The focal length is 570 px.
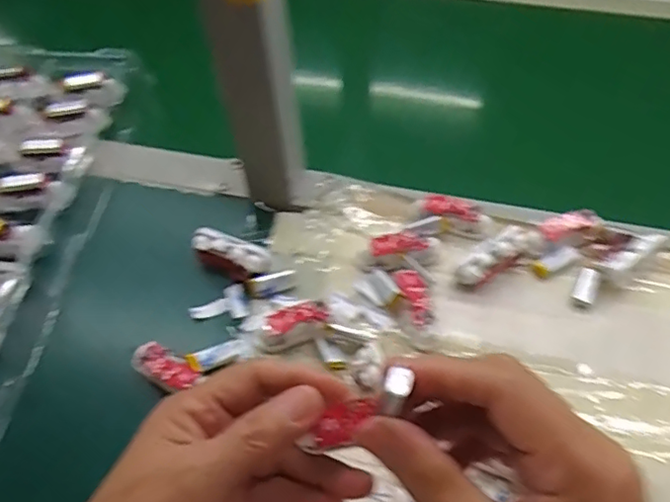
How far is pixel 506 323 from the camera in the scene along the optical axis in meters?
0.404

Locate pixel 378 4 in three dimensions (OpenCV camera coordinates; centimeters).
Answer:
(5.8, -32.6, 75.5)

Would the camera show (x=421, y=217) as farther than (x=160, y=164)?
No

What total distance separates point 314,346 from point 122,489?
0.606 ft

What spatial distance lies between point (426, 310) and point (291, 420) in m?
0.171

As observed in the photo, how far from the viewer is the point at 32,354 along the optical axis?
1.300ft

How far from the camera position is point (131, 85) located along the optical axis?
0.534m

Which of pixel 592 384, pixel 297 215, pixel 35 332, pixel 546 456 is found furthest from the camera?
pixel 297 215

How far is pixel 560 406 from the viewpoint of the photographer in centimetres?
19.4

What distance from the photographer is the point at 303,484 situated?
0.258 metres

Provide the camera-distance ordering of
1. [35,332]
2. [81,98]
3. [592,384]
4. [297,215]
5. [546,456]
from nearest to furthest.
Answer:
[546,456] < [592,384] < [35,332] < [297,215] < [81,98]

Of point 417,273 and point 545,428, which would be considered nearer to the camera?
point 545,428

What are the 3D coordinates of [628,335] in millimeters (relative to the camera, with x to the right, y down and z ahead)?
(203, 58, 394)

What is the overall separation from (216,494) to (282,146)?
10.50 inches

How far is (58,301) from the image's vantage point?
16.68 inches

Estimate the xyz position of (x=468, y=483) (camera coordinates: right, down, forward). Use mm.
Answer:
(45, 79, 194)

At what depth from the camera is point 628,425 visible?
358 mm

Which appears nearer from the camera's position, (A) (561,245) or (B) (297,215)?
(A) (561,245)

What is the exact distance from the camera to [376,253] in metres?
0.418

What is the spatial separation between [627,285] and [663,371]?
0.201 feet

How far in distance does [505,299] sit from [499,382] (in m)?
0.227

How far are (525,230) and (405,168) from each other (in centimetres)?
56.7

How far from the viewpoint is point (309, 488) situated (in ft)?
0.843
